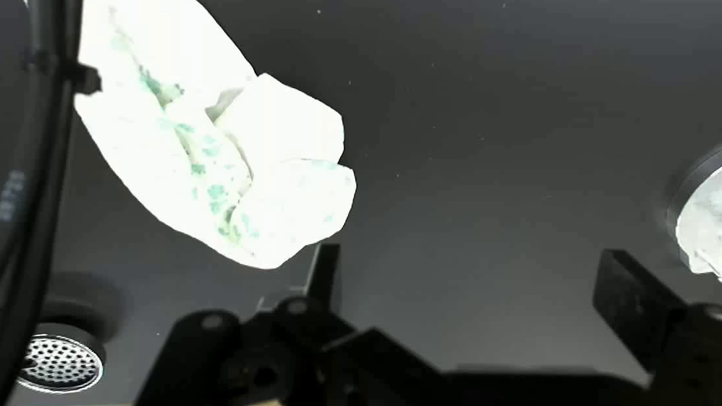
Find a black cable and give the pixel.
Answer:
(39, 200)

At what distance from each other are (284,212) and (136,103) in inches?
5.39

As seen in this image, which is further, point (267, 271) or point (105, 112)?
point (267, 271)

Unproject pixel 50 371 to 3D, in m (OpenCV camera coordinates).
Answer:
(-0.316, 0.173, 0.502)

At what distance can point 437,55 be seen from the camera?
39.3 cm

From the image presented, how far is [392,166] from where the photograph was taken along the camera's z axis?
0.448 meters

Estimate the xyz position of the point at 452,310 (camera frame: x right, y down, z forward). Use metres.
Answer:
(0.111, 0.130, 0.572)

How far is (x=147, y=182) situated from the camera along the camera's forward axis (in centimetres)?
36.5

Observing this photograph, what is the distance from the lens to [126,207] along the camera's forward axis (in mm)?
441

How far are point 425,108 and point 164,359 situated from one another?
1.165 feet

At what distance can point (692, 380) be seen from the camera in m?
0.082

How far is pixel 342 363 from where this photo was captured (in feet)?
0.292

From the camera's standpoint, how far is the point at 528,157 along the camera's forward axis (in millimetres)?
459

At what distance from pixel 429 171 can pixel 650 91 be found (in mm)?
217

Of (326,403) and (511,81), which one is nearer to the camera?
(326,403)

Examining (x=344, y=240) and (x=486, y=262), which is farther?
(x=486, y=262)

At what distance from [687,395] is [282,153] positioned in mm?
356

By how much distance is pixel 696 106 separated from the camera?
1.469 ft
